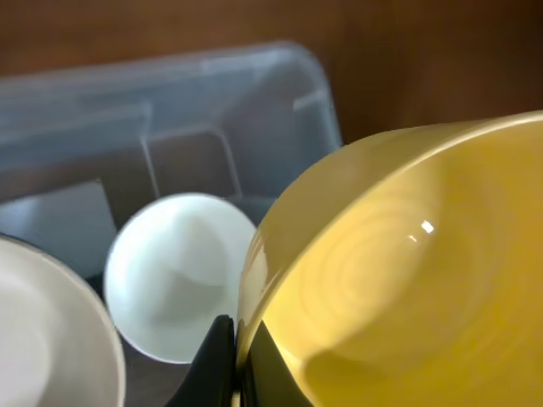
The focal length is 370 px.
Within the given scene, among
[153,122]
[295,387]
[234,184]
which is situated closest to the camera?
[295,387]

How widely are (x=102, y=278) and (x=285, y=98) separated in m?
0.196

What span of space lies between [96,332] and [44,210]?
10.3 cm

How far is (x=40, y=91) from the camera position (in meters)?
0.156

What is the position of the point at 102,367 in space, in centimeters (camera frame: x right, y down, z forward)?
(-11.3, 10.9, 23.4)

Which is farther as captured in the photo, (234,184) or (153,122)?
(234,184)

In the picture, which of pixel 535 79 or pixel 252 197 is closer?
pixel 252 197

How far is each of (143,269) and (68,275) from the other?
61 millimetres

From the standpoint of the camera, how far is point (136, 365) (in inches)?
11.53

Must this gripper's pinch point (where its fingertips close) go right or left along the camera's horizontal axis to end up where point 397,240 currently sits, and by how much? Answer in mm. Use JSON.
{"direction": "right", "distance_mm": 55}

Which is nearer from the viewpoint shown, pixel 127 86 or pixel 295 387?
pixel 295 387

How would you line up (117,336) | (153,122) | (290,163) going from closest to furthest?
(117,336), (290,163), (153,122)

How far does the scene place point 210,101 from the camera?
0.259 m

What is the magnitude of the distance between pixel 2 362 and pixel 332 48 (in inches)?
15.68

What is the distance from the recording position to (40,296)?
232 mm

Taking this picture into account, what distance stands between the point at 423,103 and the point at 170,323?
37.6 cm

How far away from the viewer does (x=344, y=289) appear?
138 mm

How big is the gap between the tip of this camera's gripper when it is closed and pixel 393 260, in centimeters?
7.2

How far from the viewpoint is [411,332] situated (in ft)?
0.482

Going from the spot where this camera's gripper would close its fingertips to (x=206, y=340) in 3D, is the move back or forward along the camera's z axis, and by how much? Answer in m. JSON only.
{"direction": "back", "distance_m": 0.018}

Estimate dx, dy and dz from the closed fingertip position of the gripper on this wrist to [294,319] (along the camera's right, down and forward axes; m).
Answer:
(0.016, 0.007, 0.036)

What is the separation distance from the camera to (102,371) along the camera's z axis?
0.235 meters

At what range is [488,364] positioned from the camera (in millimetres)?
143

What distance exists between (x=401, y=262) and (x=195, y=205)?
0.162 metres

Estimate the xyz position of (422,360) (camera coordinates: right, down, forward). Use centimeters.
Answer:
(5.8, 6.1, 14.7)

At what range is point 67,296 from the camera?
0.226m

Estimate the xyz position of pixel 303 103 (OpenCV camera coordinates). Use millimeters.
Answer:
(20, -64, 238)
